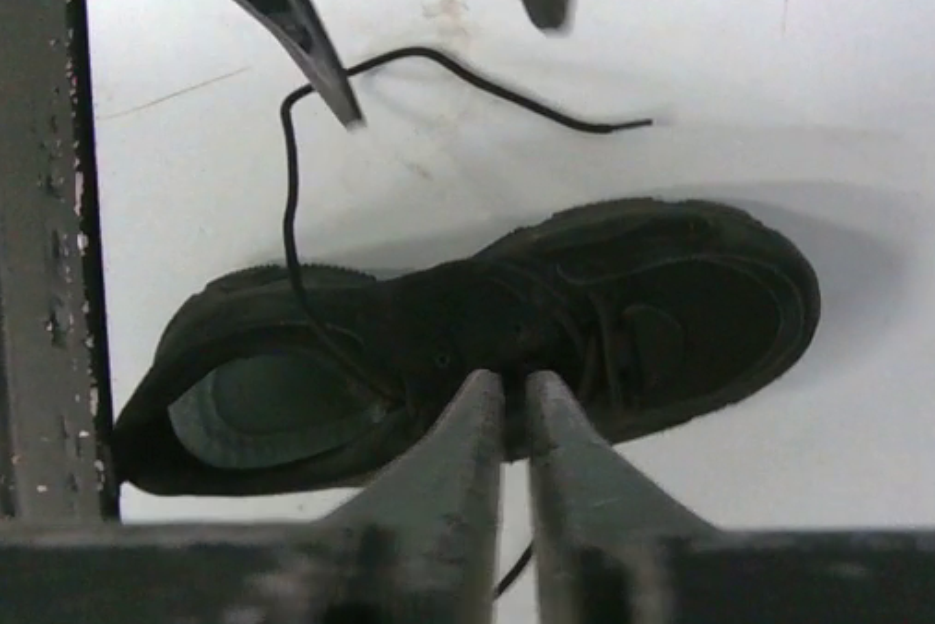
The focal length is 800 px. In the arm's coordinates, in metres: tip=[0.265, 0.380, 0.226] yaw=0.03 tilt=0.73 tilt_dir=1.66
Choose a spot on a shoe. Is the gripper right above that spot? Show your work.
Shoe: at (648, 298)
Going straight down, the gripper lands at: (536, 280)
Gap right in the image ≈ 0.041 m
Gap up in the image ≈ -0.006 m
Image right, in the arm's axes = (cos(yaw), sin(yaw)) = (cos(0.03), sin(0.03)) = (1.000, 0.030)
Image up, in the arm's axes = (-sin(yaw), cos(yaw)) = (-0.030, 1.000)
Move = gap right · image right + gap up · image up = 0.041 · (1.000, 0.030) + (-0.006) · (-0.030, 1.000) = (0.041, -0.005) m
Target = tip + move = (0.265, 0.380) + (0.041, -0.005) = (0.306, 0.375) m
Distance to move = √(0.041² + (-0.005)²) = 0.041 m
Lined up (within 0.02 m)? 0.041 ≥ 0.02, so no
